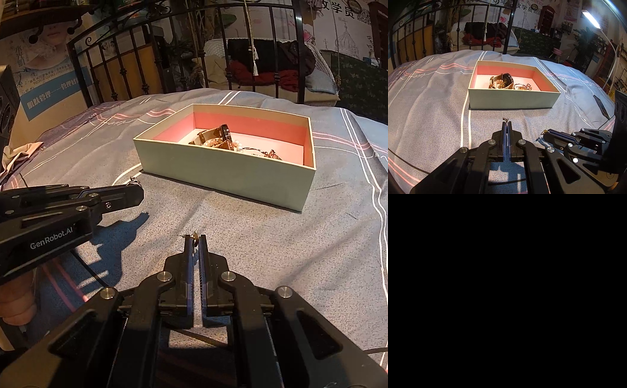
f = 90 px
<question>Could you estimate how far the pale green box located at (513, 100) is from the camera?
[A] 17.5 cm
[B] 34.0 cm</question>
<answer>A</answer>
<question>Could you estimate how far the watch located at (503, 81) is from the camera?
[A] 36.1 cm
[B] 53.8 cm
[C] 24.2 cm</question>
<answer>C</answer>
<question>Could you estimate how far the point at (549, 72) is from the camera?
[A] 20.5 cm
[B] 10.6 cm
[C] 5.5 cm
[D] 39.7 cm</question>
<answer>D</answer>
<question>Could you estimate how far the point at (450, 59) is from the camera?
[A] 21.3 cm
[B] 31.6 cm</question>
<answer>B</answer>
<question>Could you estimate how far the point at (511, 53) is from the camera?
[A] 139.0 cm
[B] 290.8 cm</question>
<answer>A</answer>
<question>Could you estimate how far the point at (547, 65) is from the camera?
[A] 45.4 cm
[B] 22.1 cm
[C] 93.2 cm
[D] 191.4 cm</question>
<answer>A</answer>
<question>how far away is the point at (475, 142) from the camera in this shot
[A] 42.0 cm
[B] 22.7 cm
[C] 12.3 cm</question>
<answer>C</answer>
